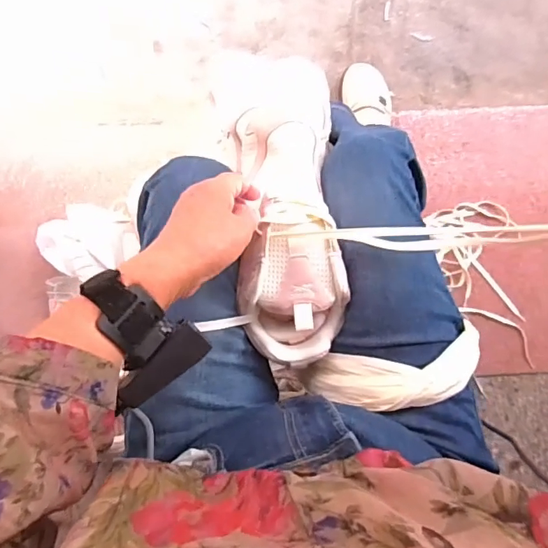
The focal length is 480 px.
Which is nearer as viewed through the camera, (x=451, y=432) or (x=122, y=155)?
(x=451, y=432)

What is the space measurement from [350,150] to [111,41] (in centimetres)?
67.7

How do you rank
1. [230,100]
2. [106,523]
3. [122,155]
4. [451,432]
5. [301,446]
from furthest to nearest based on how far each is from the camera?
[122,155]
[230,100]
[451,432]
[301,446]
[106,523]

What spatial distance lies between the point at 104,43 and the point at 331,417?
0.86m

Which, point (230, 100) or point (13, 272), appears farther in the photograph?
point (13, 272)

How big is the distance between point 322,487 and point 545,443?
2.775ft

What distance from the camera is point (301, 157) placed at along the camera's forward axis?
1.456 feet

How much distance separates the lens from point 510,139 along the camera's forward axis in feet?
2.97

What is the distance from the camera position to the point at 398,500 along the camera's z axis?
0.900ft

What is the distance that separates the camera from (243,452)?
0.36 m

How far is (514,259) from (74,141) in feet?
2.78

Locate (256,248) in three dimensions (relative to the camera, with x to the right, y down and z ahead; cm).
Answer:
(-1.6, -2.3, 42.8)

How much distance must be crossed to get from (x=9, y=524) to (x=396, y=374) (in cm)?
31.3

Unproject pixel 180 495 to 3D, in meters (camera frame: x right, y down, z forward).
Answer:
(-0.053, 0.127, 0.275)

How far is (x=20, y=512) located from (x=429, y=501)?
8.21 inches

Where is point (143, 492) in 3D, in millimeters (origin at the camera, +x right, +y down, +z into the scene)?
(-71, 119, 261)

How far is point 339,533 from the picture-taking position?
0.24m

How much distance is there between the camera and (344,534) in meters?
0.24

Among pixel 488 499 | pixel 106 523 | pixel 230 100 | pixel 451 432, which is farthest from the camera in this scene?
pixel 230 100

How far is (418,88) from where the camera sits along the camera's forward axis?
3.012 feet

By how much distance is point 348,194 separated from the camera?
1.462 ft

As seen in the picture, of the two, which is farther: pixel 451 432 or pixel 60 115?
pixel 60 115

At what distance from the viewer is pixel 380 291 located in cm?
42.7
